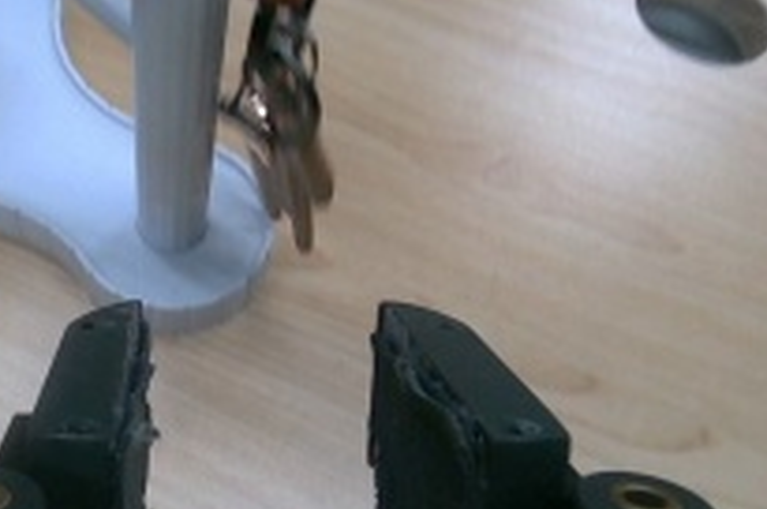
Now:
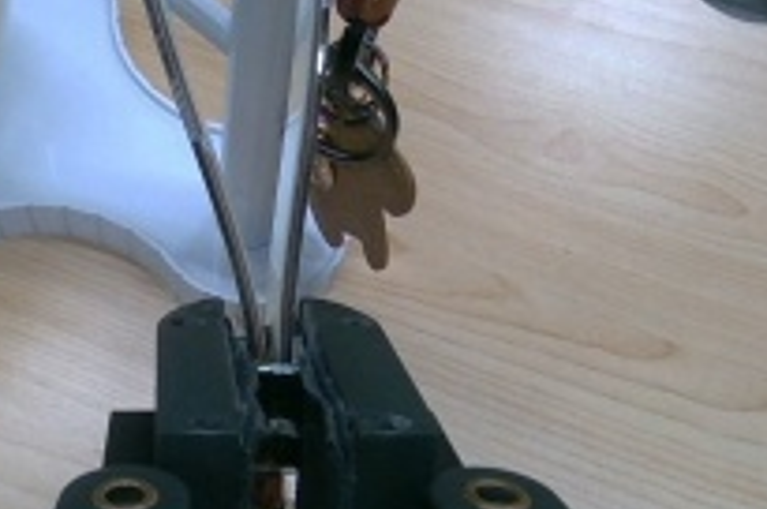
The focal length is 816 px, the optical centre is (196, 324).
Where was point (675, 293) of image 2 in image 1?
[601, 327]
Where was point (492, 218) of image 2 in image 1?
[422, 240]
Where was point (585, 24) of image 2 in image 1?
[535, 53]
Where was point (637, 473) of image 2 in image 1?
hidden
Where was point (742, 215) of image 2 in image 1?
[677, 253]
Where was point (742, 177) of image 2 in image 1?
[680, 215]
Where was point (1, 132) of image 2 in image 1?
out of view
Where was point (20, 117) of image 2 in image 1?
out of view
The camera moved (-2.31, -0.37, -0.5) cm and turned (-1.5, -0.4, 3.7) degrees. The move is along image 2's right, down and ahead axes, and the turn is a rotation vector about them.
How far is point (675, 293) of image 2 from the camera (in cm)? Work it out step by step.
In image 1: (601, 327)
Lens distortion: small
Without the rotation = (601, 327) rotated by (1.5, 0.4, -3.7) degrees = (607, 279)
Disparity in x = 607 - 675 = -68 px
Pixels from centre = 607 - 196 = 411 px
Depth = (focal length × move right - pixels from centre × move ahead) / disparity = (816 × (-2.31) - 411 × (-0.5)) / (-68) = (-1884.96 - (-205.5)) / (-68) = -1679.46 / (-68) = 24.7 cm
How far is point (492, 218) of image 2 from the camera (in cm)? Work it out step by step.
In image 1: (422, 240)
Lens distortion: small
Without the rotation = (422, 240) rotated by (1.5, 0.4, -3.7) degrees = (422, 203)
Disparity in x = 422 - 492 = -70 px
Pixels from centre = 422 - 196 = 226 px
Depth = (focal length × move right - pixels from centre × move ahead) / disparity = (816 × (-2.31) - 226 × (-0.5)) / (-70) = (-1884.96 - (-113)) / (-70) = -1771.96 / (-70) = 25.3 cm
